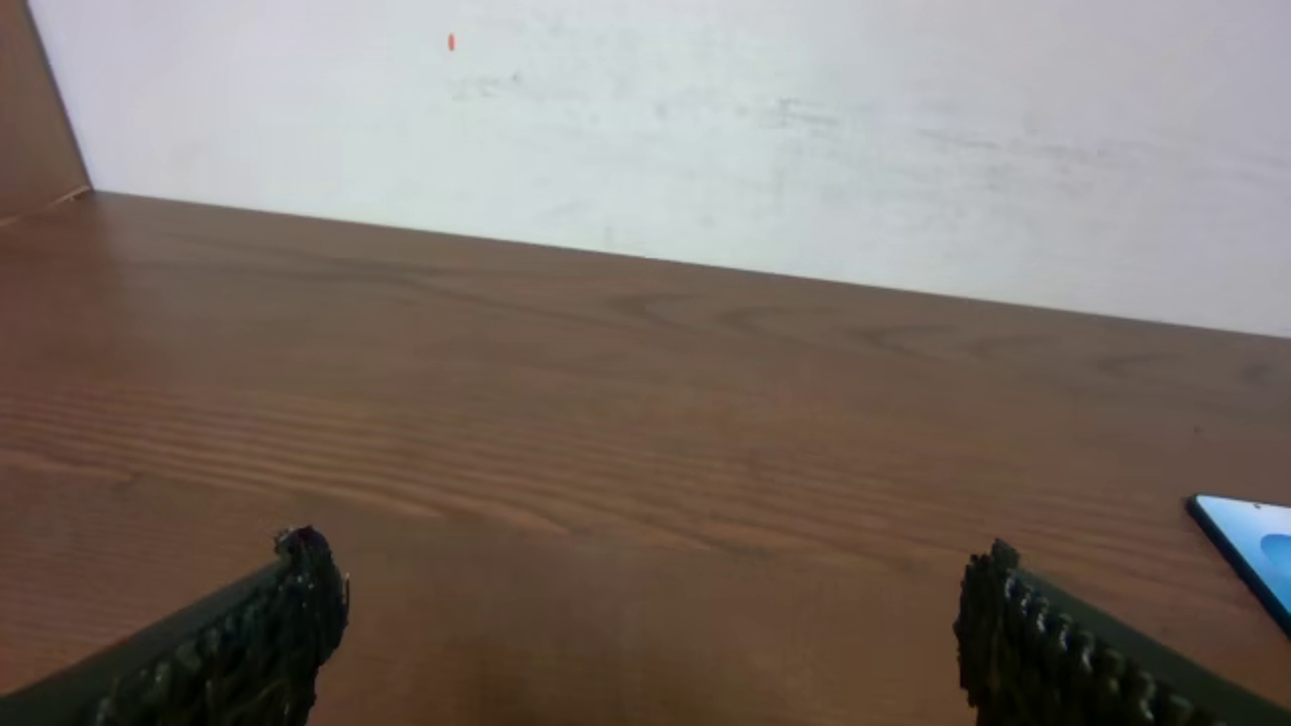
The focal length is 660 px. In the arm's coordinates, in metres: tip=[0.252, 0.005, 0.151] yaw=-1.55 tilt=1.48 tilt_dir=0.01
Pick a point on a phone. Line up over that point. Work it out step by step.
Phone: pixel (1247, 525)
Where the gripper would land: below the picture
Gap right in the picture ≈ 0.357 m
Gap up in the picture ≈ 0.203 m
Picture right, in the arm's axes = (cos(yaw), sin(yaw)) = (cos(-1.55), sin(-1.55)) = (0.021, -1.000)
Picture up, in the arm's axes = (-sin(yaw), cos(yaw)) = (1.000, 0.021)
Move = gap right × picture right + gap up × picture up = 0.357 × (0.021, -1.000) + 0.203 × (1.000, 0.021) = (0.210, -0.353) m
New position = tip + move = (0.252, 0.005) + (0.210, -0.353) = (0.462, -0.348) m
Length of the move = √(0.210² + (-0.353)²) = 0.411 m
Already lined up (within 0.02 m)? 0.411 ≥ 0.02, so no
